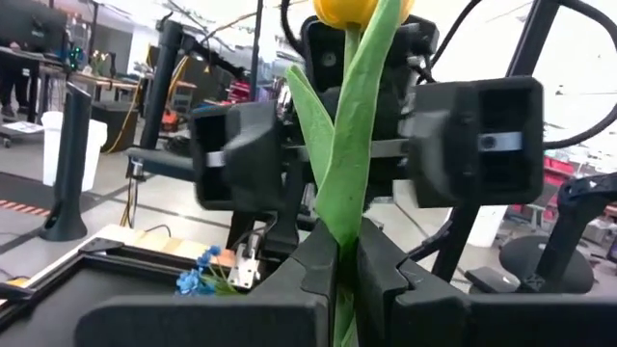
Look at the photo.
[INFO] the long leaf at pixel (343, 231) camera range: 4 in.
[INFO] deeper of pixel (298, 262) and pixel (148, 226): Pixel (148, 226).
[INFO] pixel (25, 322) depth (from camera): 18 in.
